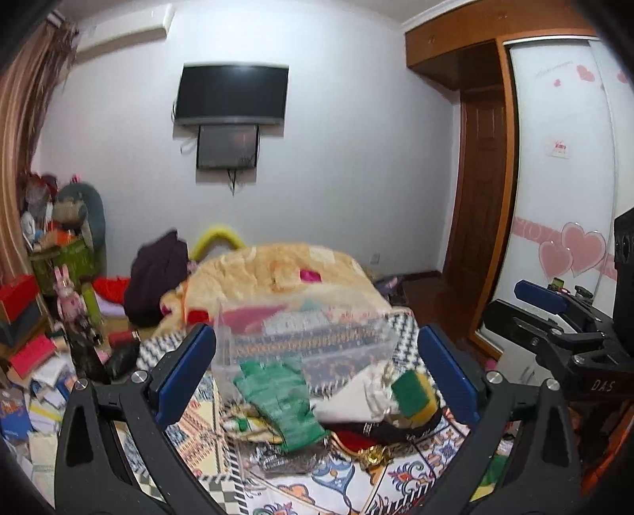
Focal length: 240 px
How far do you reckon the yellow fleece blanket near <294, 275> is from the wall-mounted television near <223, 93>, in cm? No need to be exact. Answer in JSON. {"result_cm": 126}
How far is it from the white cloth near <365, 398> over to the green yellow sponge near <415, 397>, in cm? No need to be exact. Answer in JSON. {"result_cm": 6}
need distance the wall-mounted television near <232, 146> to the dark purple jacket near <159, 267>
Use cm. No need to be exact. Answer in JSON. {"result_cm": 93}
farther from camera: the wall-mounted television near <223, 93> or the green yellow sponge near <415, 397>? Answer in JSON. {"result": "wall-mounted television"}
